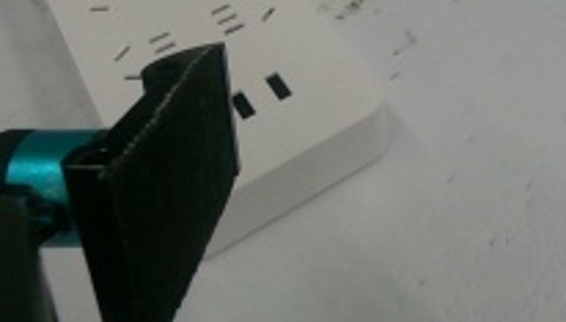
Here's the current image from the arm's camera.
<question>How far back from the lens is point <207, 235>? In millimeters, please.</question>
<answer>103 mm</answer>
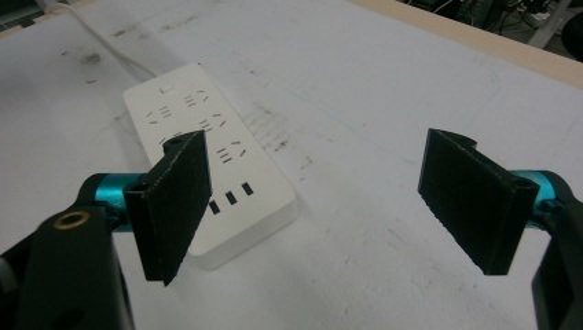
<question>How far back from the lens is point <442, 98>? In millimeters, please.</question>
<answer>312 mm</answer>
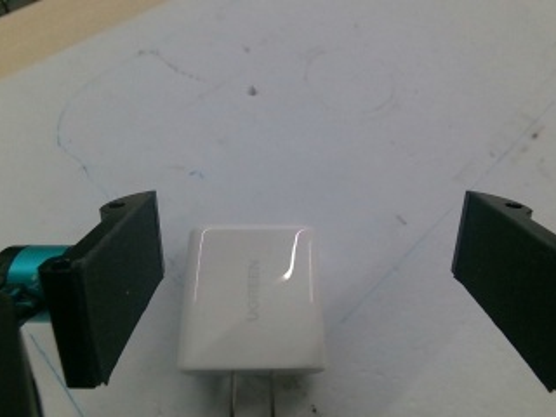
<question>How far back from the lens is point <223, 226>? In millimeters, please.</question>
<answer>139 mm</answer>
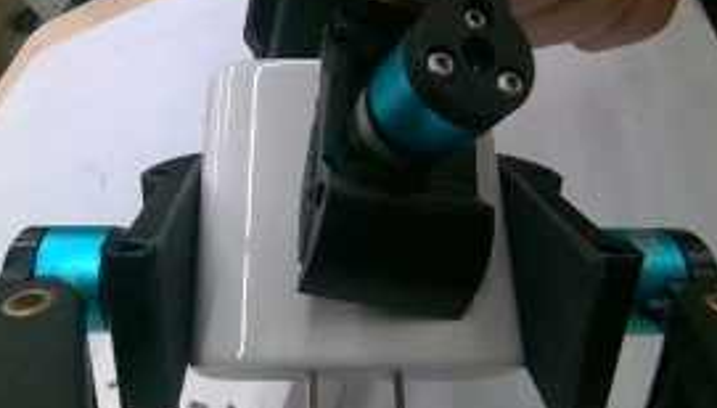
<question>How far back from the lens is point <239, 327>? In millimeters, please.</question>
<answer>83 mm</answer>
